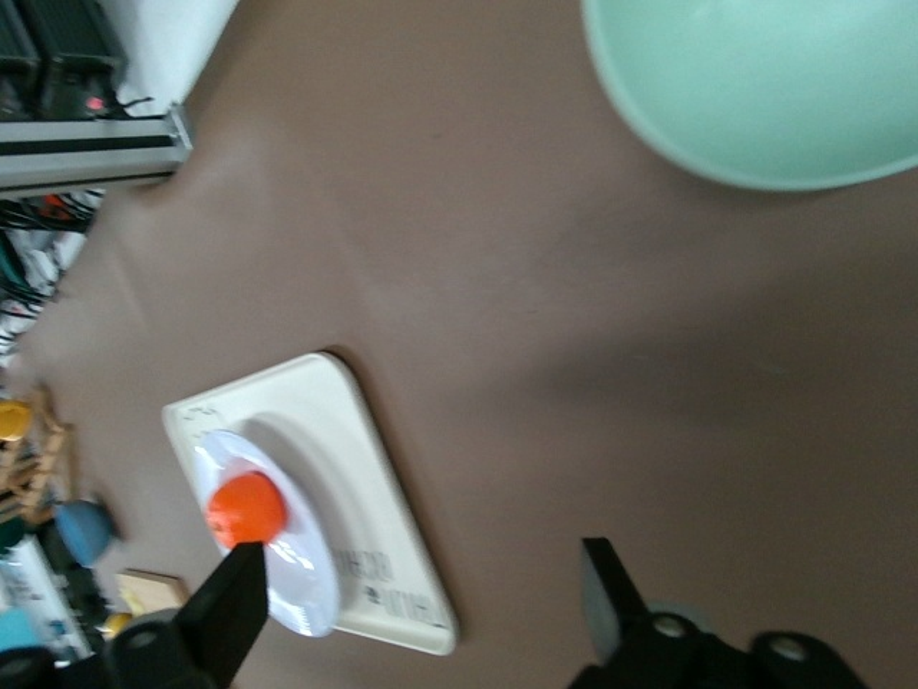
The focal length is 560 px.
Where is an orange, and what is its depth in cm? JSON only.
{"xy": [247, 510], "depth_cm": 50.9}
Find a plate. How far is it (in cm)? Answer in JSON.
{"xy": [304, 596], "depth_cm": 59.4}
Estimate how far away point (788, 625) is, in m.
0.268
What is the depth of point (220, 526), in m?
0.509
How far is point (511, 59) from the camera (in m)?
0.264
